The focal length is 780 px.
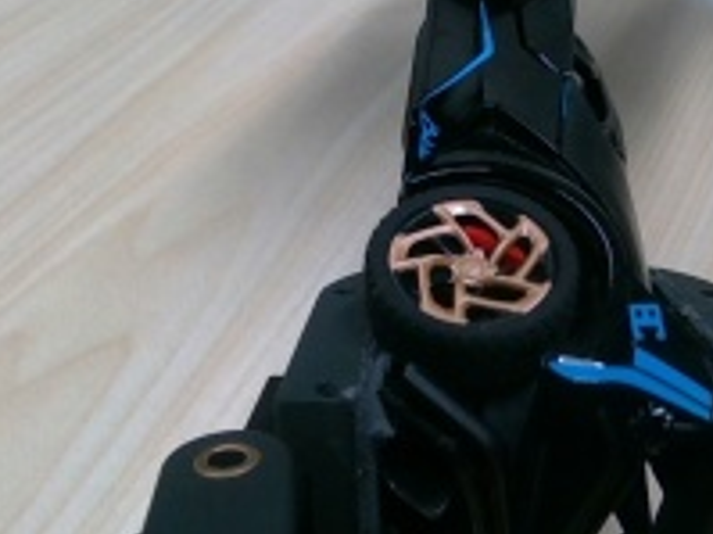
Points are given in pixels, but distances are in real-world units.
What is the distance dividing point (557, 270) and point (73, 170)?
0.155 m

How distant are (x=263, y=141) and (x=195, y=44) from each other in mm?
51

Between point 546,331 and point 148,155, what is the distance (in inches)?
5.87

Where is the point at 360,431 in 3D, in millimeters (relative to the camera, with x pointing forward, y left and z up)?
(73, -1, -15)

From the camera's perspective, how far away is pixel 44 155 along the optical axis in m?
0.209

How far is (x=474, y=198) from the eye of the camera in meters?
0.088

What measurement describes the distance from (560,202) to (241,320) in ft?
0.304

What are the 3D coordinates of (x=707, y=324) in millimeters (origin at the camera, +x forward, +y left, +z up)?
(79, -37, -6)

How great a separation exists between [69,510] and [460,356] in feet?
0.318

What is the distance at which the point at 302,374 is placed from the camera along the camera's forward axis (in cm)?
7.6

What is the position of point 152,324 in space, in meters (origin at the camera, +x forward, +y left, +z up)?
(0.169, 0.042, -0.012)

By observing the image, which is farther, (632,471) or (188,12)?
(188,12)

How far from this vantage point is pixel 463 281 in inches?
3.19

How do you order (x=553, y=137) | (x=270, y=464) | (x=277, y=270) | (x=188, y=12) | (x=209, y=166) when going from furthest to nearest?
(x=188, y=12), (x=209, y=166), (x=277, y=270), (x=553, y=137), (x=270, y=464)

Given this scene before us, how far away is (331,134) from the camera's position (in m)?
0.200

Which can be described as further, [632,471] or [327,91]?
[327,91]

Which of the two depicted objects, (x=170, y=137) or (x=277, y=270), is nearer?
(x=277, y=270)

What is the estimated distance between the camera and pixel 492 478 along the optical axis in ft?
0.251

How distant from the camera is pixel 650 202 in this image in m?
0.170

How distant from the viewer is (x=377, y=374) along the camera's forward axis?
0.262 feet

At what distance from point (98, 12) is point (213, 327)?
133mm

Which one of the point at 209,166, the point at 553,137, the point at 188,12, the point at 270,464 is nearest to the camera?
the point at 270,464

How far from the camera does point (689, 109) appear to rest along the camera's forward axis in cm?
18.8
